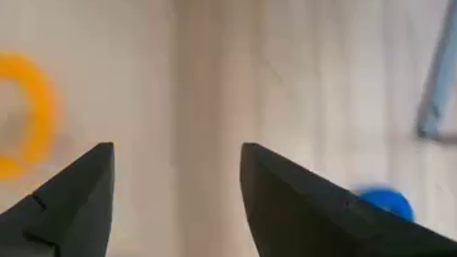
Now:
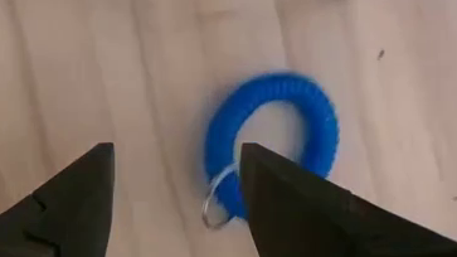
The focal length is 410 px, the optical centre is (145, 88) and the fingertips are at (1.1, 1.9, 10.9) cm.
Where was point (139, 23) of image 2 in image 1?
[317, 147]
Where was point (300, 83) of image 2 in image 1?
[394, 195]
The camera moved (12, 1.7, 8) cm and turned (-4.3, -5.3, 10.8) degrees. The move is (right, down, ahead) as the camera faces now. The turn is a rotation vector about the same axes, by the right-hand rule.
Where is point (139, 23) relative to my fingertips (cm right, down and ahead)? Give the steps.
Match in image 1: (317, 147)
Lens distortion: small
Without the rotation = (317, 147) rotated by (4.3, 5.3, -10.8) degrees = (368, 80)
Shift in x = 368 - 139 = 229 px
Pixels from centre = 368 - 145 = 223 px
Depth = (focal length · move right - pixels from centre · move ahead) / shift = (410 · 12 - 223 · 8) / 229 = (4920 - 1784) / 229 = 3136 / 229 = 13.7 cm
Right of the camera = (x - centre x) · depth / focal length = (139 - 145) · 13.7 / 410 = -0.2 cm
Down from the camera = (y - centre y) · depth / focal length = (23 - 88) · 13.7 / 410 = -2.2 cm
Offset = (right, down, depth) - fingertips = (-0.2, -2.2, 13.7) - (1.1, 1.9, 10.9) = (-1.3, -4.1, 2.8) cm
Would the fingertips close on that exact spot? no
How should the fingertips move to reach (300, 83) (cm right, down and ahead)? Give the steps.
Match in image 1: (394, 195)
Lens distortion: small
Without the rotation = (394, 195) rotated by (4.3, 5.3, -10.8) degrees = (459, 114)
Shift in x = 459 - 300 = 159 px
Pixels from centre = 459 - 145 = 314 px
Depth = (focal length · move right - pixels from centre · move ahead) / shift = (410 · 12 - 314 · 8) / 159 = (4920 - 2512) / 159 = 2408 / 159 = 15.1 cm
Right of the camera = (x - centre x) · depth / focal length = (300 - 145) · 15.1 / 410 = 5.7 cm
Down from the camera = (y - centre y) · depth / focal length = (83 - 88) · 15.1 / 410 = -0.2 cm
Offset = (right, down, depth) - fingertips = (5.7, -0.2, 15.1) - (1.1, 1.9, 10.9) = (4.6, -2.1, 4.2) cm
Would the fingertips close on that exact spot? no
